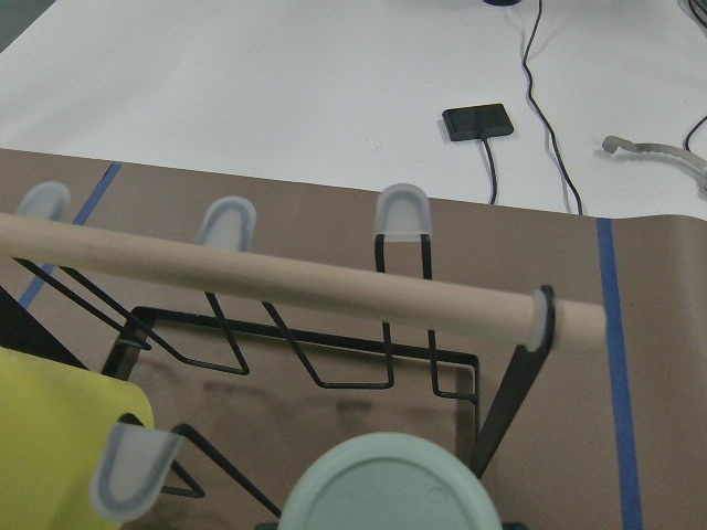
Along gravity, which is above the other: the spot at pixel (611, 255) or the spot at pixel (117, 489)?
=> spot at pixel (117, 489)
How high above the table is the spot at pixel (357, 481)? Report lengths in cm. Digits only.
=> 15.1
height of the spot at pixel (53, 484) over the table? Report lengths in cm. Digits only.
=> 12.4
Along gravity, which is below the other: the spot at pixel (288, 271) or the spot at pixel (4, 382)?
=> spot at pixel (4, 382)
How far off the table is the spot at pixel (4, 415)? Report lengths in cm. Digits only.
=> 14.5
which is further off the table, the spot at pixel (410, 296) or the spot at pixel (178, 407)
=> spot at pixel (410, 296)
